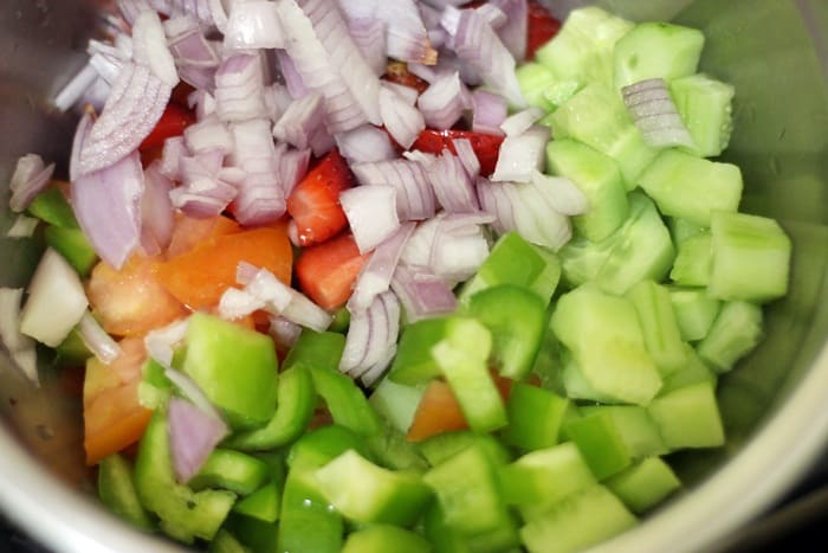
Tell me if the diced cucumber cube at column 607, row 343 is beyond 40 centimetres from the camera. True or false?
false
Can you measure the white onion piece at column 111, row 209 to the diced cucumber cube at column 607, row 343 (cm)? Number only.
9.8
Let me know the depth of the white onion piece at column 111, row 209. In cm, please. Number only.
26.1
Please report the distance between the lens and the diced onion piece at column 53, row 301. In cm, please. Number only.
25.6
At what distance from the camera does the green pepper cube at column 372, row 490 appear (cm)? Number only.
22.9
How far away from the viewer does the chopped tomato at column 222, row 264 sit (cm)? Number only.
26.2
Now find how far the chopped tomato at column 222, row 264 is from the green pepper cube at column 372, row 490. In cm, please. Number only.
5.9
